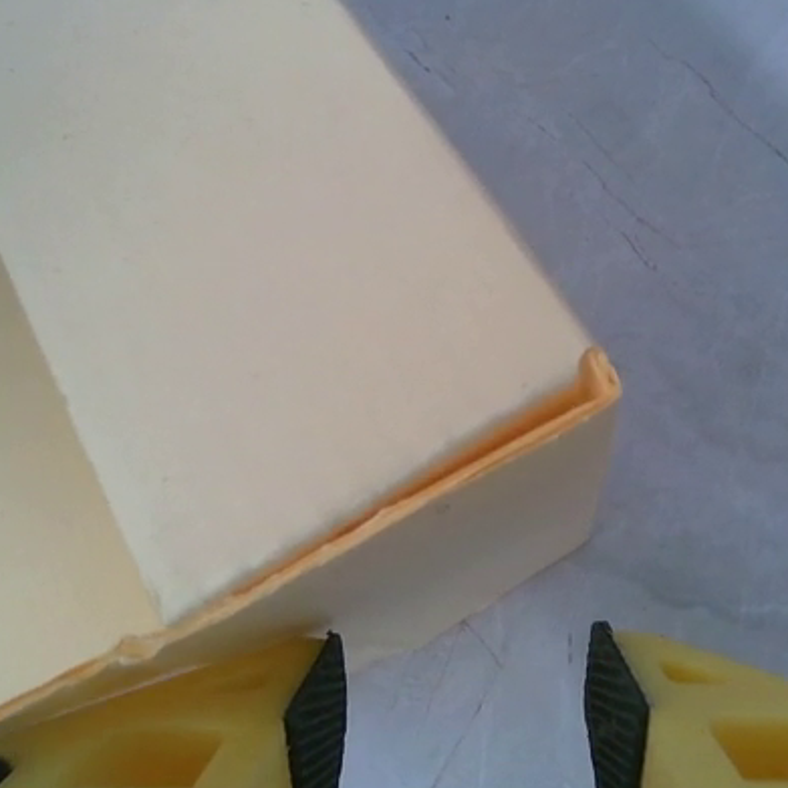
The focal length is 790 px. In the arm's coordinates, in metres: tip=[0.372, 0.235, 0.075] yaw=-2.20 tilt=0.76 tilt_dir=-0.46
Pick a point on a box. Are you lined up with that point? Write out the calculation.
Box: pixel (200, 373)
Where the gripper would land if lowered vertically: (514, 649)
Gap right in the picture ~ -0.016 m
Gap up in the picture ~ 0.027 m
Picture right, in the arm's axes = (cos(yaw), sin(yaw)) = (cos(-2.20), sin(-2.20)) = (-0.589, -0.808)
Picture up, in the arm's axes = (-sin(yaw), cos(yaw)) = (0.808, -0.589)
Move = gap right * picture right + gap up * picture up = -0.016 * (-0.589, -0.808) + 0.027 * (0.808, -0.589) = (0.031, -0.003) m
Target = tip + move = (0.372, 0.235) + (0.031, -0.003) = (0.403, 0.232) m
Distance to move = sqrt(0.031**2 + (-0.003)**2) = 0.031 m
Lined up (within 0.02 m)? 0.031 >= 0.02, so no
